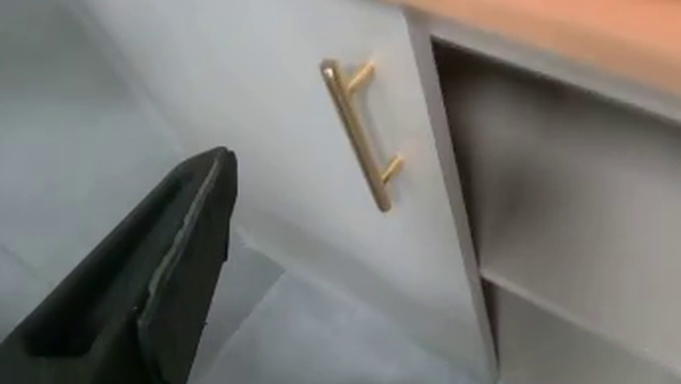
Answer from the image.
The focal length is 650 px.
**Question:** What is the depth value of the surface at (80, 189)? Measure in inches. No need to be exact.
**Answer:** 29

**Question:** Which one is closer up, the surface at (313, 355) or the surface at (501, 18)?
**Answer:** surface at (501, 18)

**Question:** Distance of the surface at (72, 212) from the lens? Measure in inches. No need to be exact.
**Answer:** 29

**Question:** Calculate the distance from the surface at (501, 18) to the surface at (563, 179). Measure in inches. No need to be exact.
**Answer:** 16

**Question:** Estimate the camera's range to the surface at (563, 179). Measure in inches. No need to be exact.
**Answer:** 25

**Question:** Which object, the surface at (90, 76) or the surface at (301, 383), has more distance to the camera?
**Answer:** surface at (301, 383)

